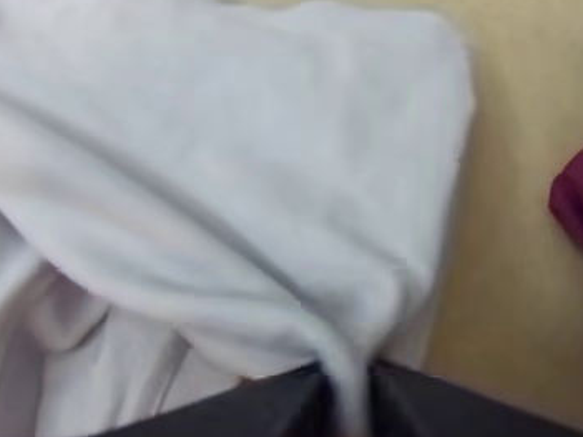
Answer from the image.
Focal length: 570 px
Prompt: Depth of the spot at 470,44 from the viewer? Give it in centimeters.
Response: 20.5 cm

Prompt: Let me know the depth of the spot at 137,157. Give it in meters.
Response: 0.152 m

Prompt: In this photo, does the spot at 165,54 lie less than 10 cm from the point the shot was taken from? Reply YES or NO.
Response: NO

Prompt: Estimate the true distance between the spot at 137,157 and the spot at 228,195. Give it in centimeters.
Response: 2.8 cm

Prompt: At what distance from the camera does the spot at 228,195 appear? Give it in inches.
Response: 5.9 in

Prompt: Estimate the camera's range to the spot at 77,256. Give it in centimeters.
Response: 14.3 cm

